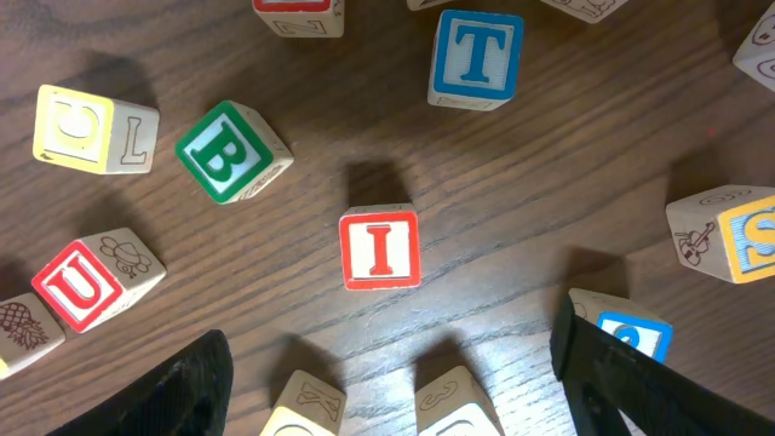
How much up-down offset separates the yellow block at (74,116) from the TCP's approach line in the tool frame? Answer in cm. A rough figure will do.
Up: 4 centimeters
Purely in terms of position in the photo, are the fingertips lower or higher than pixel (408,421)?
Higher
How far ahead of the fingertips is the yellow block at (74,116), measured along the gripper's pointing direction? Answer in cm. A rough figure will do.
8 centimeters
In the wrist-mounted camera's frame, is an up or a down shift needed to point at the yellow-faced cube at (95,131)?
Up
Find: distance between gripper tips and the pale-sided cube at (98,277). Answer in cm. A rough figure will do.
13 centimeters
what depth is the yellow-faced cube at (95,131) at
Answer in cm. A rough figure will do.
15 centimeters
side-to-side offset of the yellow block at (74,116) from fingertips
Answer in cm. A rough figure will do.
Left: 12 centimeters
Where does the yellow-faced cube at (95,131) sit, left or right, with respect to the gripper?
Left
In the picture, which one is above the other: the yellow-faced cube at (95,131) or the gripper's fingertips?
The yellow-faced cube at (95,131)
